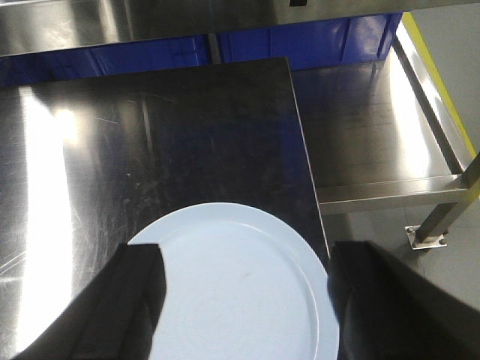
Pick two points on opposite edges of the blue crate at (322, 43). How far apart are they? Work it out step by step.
Physical span ≈ 43.3 cm
Opposite edges: (221, 55), (393, 35)
Apparent span = √((393 − 221)² + (55 − 35)²) = 173 px
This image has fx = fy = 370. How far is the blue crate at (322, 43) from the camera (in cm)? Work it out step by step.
Distance from the camera = focal length × physical span ÷ apparent span = 370 × 43.3 ÷ 173 = 92.6 cm
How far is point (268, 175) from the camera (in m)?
0.366
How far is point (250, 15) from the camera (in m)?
0.419
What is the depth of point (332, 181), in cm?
82.5
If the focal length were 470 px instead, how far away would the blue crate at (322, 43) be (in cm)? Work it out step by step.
Distance from the camera = focal length × physical span ÷ apparent span = 470 × 43.3 ÷ 173 = 117.6 cm
